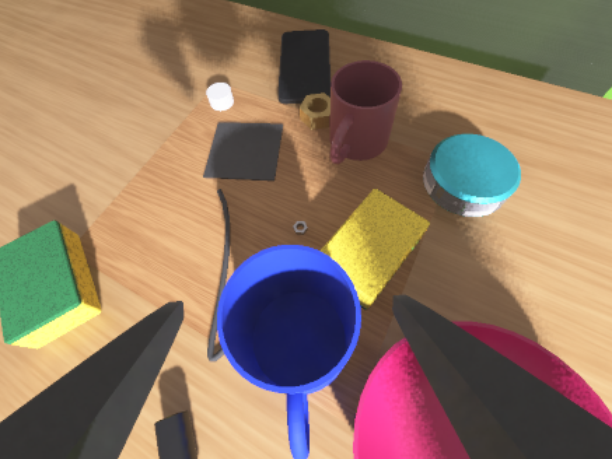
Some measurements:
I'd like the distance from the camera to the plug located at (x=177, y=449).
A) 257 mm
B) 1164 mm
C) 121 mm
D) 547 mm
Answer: A
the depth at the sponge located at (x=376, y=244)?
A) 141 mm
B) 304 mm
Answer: B
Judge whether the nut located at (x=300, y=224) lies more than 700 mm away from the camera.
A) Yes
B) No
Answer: B
